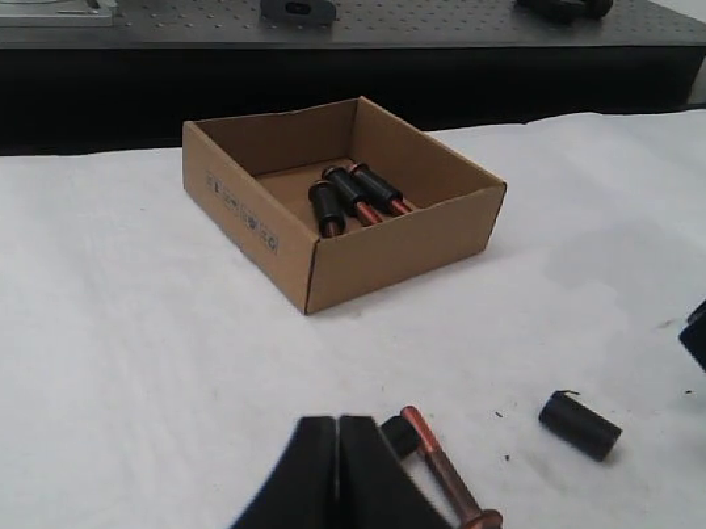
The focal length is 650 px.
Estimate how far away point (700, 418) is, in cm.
32.7
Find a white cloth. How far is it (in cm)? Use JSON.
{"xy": [114, 374], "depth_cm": 29.5}
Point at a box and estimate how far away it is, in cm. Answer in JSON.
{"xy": [351, 131], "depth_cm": 48.7}
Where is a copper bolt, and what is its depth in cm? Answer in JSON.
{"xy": [479, 525], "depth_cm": 24.8}
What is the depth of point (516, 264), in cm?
41.8
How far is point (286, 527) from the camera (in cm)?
8.0
